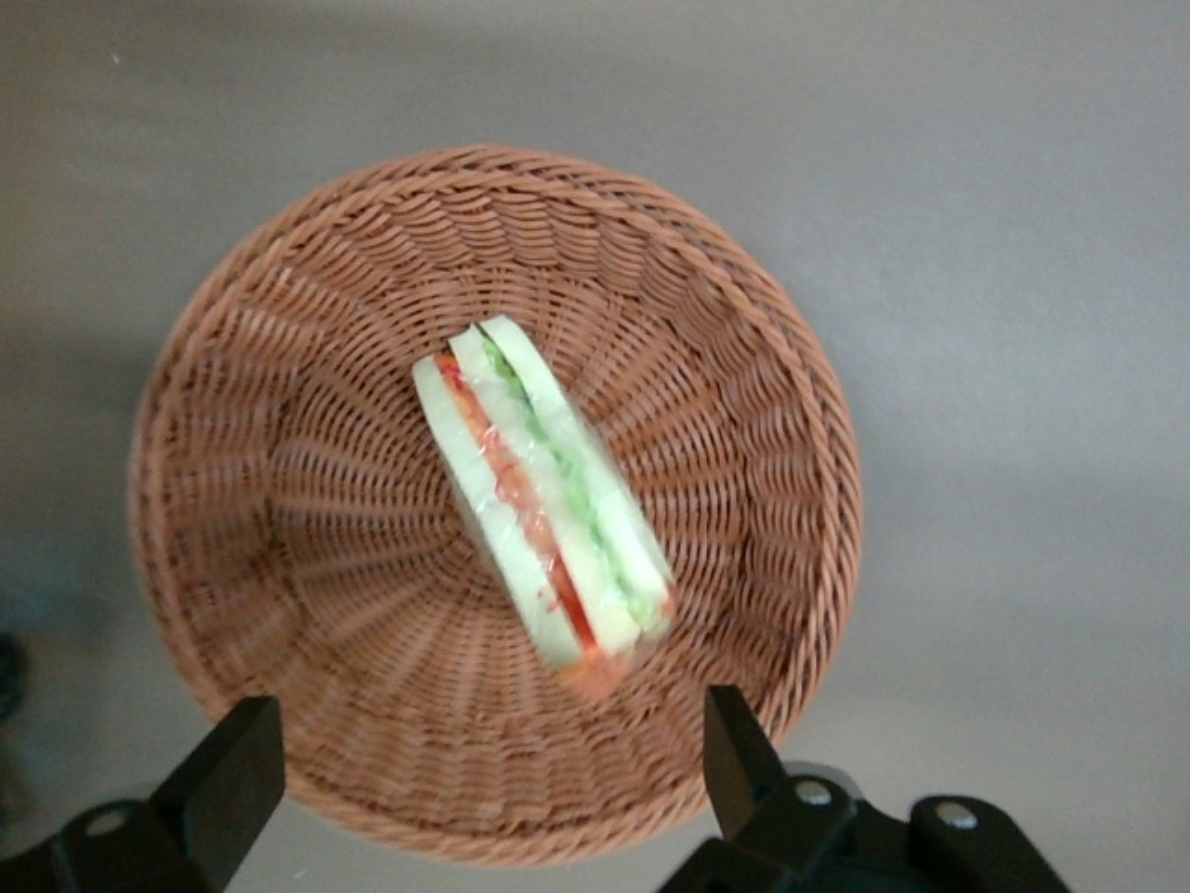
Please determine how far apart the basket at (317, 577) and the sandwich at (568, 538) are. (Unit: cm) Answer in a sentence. The Euclidean distance from the basket at (317, 577) to the sandwich at (568, 538) measures 16.6 centimetres.
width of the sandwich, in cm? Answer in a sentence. Side to side, the width of the sandwich is about 5.0 centimetres.
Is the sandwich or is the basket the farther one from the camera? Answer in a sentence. Given the sandwich and the basket, the farther one from the lens is the basket.
